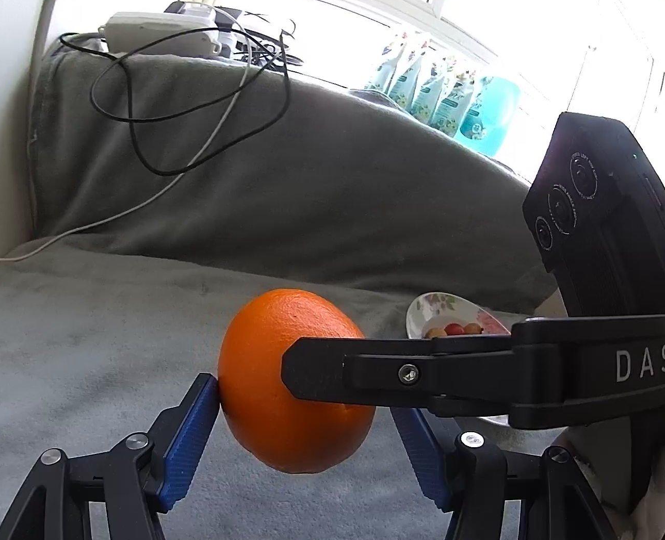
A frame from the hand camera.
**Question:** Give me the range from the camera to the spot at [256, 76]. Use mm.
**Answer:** Somewhere near 239 millimetres.

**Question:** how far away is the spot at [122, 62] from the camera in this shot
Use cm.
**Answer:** Its depth is about 19.2 centimetres.

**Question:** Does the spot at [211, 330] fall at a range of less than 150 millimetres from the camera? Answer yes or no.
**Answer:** No.

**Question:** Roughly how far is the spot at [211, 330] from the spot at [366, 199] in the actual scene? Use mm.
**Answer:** Estimated: 204 millimetres.

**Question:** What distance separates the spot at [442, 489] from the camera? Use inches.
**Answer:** 2.4 inches or so.

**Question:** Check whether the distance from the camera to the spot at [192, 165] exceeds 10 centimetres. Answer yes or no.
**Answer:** Yes.

